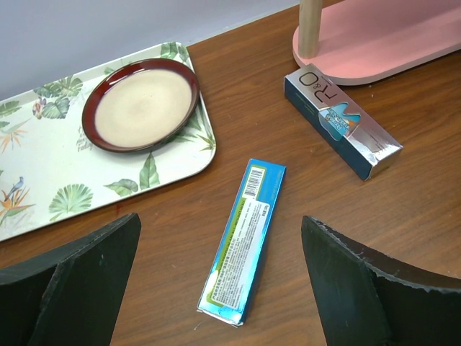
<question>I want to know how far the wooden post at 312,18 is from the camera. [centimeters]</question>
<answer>38.8</answer>
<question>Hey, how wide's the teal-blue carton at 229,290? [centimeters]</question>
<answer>5.0</answer>
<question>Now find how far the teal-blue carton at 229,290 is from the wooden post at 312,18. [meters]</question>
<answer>0.370</answer>
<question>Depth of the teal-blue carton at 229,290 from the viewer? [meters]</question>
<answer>0.294</answer>
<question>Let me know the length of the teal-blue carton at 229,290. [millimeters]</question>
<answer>187</answer>
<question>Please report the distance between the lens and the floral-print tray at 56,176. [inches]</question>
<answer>17.7</answer>
